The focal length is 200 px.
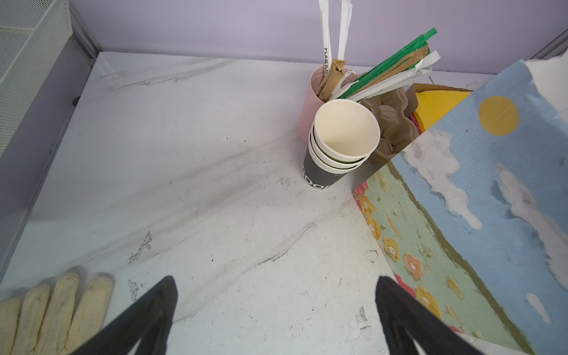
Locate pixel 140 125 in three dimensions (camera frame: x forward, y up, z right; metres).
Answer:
(0.396, 0.091, -0.275)

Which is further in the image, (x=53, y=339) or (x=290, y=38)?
(x=290, y=38)

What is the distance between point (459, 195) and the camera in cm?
19.6

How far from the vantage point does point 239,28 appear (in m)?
0.464

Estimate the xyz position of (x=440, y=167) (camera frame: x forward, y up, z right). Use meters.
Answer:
(0.207, 0.007, 0.168)

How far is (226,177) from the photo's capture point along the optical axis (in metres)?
0.371

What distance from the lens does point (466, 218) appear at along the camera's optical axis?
0.643 feet

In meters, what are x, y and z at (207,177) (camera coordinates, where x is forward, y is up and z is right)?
(0.368, -0.004, -0.131)

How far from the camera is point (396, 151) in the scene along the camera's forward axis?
1.339 ft

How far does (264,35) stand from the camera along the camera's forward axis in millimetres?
481

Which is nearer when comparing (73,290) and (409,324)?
(409,324)

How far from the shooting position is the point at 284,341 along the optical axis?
0.283 meters

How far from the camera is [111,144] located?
14.71 inches

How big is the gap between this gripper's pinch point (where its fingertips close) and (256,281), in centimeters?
24.1

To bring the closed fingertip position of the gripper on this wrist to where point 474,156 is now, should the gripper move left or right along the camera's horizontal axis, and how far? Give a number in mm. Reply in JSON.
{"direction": "right", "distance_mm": 174}

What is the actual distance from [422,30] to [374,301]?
581 millimetres

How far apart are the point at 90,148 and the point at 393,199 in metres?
0.522

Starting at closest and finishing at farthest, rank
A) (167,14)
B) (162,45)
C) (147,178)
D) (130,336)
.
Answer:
(130,336)
(147,178)
(167,14)
(162,45)

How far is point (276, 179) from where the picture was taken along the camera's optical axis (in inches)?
14.96

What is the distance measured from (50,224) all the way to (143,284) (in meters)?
0.178

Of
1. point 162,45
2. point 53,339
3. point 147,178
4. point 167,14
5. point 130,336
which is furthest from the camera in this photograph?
point 162,45

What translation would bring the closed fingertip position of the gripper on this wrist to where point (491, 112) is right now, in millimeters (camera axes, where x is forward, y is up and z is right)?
(65, 97, 171)

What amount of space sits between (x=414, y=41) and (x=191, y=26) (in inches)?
17.99

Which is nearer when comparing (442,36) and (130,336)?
(130,336)

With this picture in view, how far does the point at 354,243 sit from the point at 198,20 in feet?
1.780

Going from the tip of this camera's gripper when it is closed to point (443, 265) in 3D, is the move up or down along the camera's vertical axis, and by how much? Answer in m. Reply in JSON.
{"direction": "down", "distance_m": 0.050}
